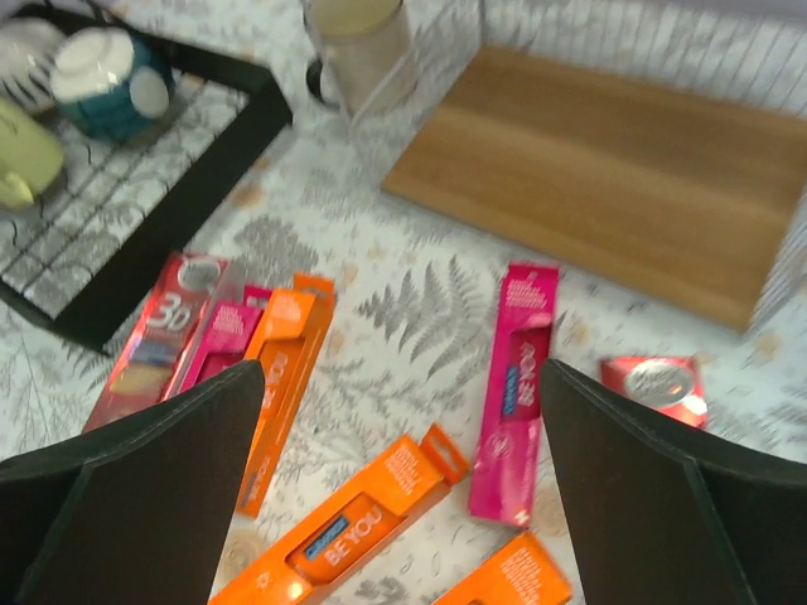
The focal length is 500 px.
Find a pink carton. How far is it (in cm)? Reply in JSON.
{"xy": [502, 484], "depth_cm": 28.2}
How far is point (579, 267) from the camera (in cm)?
36.2
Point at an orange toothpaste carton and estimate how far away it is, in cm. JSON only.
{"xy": [520, 576], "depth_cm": 25.9}
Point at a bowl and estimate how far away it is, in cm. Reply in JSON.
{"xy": [110, 82], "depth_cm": 46.1}
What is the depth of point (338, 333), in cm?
38.5
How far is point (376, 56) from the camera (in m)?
0.417
